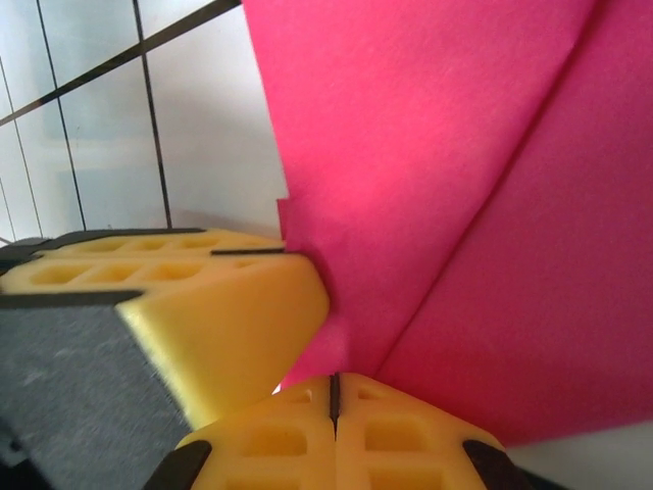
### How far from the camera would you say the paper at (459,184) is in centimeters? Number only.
6.9

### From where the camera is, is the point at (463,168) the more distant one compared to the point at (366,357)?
No

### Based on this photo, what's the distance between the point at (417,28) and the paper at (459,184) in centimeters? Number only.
2.7

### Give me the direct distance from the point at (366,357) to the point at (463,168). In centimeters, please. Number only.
4.7

